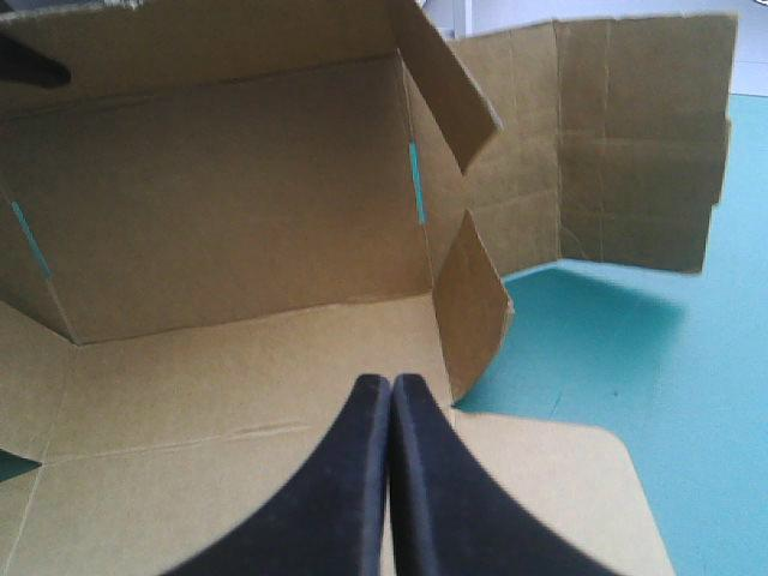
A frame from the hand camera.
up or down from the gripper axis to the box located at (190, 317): down
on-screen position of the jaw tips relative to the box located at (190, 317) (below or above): below
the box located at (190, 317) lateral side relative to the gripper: left
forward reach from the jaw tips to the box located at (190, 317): 300 millimetres
